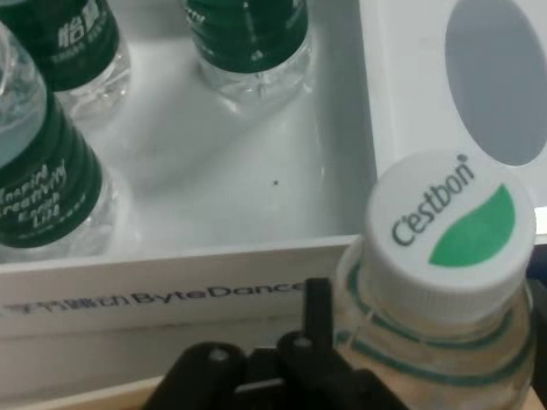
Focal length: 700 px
depth reading for pixel (372, 171) (centimeters) = 28.4
depth reading for pixel (8, 152) (centimeters) = 26.7
depth reading for pixel (390, 212) (centimeters) = 13.6
depth reading for pixel (42, 196) (centimeters) = 29.4
depth reading for pixel (151, 79) (centimeters) = 39.6
depth reading for pixel (535, 352) (centimeters) = 15.3
pixel (533, 64) range from camera (centimeters) = 28.4
